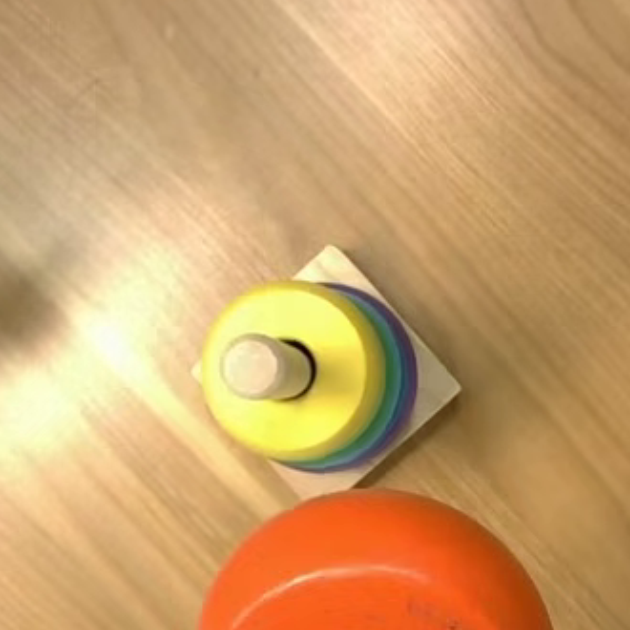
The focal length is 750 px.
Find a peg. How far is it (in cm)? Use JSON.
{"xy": [268, 365], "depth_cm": 15.2}
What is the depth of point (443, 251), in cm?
33.4
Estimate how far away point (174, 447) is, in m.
0.340
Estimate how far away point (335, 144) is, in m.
0.332
